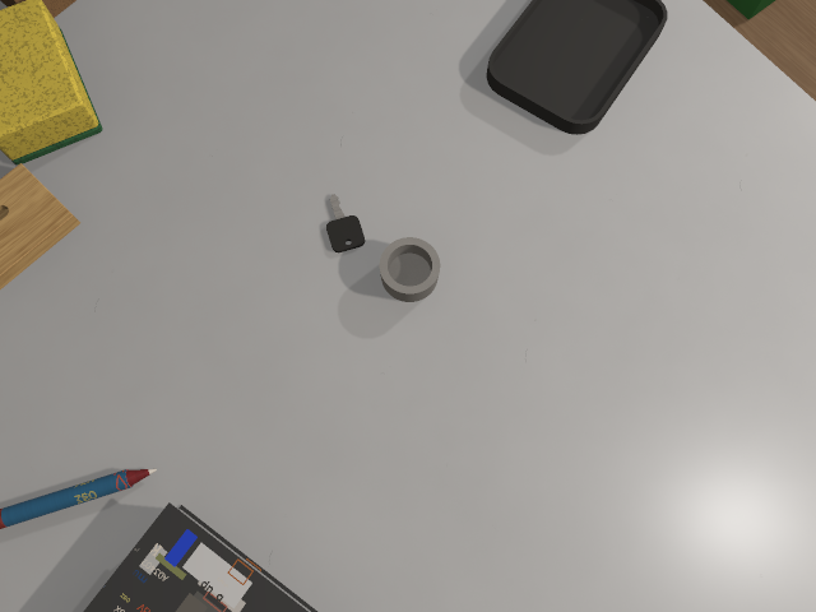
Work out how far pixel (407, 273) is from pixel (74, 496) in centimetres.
23

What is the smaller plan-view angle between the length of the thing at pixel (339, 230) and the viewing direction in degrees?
19

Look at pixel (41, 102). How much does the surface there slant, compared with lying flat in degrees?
0

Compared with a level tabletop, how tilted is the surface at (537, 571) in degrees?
0

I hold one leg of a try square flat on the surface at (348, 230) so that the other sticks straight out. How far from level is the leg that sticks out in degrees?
90

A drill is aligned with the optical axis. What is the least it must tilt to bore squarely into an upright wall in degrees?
71

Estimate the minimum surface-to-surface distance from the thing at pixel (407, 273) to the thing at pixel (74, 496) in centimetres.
17

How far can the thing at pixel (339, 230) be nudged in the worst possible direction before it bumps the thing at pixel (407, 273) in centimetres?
2

